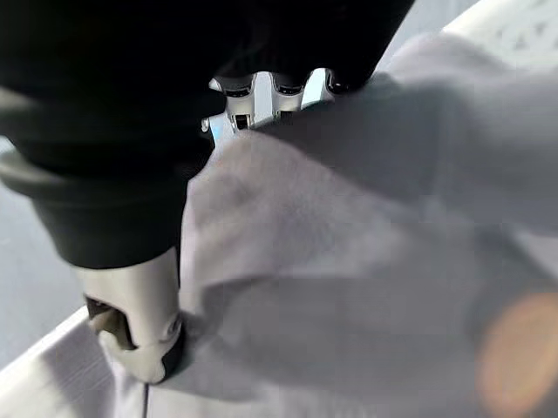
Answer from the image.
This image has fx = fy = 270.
<question>distance camera the spot at pixel [416, 60]
Report lengths in inches.</question>
<answer>5.8</answer>
<question>What's the depth of the spot at pixel [539, 225] in this frame? Report lengths in inches.</question>
<answer>3.5</answer>
<question>Out of the spot at pixel [458, 208] and the spot at pixel [461, 388], which is closer in?</question>
<answer>spot at pixel [461, 388]</answer>
<question>What distance separates the spot at pixel [416, 60] from the spot at pixel [458, 208]? Report lengths in inches.</question>
<answer>3.7</answer>
<question>How far does the spot at pixel [512, 358] lie from the point of view of this shot? Report lengths in inches.</question>
<answer>2.8</answer>
